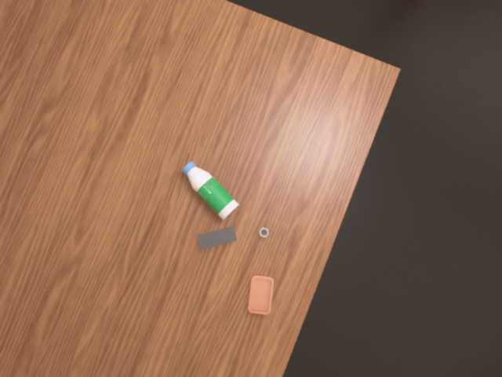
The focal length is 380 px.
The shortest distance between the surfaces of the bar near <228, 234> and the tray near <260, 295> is 8 centimeters.
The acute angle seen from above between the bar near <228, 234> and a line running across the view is 15°.
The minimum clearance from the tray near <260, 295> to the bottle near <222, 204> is 13 centimeters.
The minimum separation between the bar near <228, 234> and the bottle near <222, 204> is 2 centimeters.
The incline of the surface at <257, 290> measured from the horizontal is 1°.
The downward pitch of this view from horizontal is 87°.
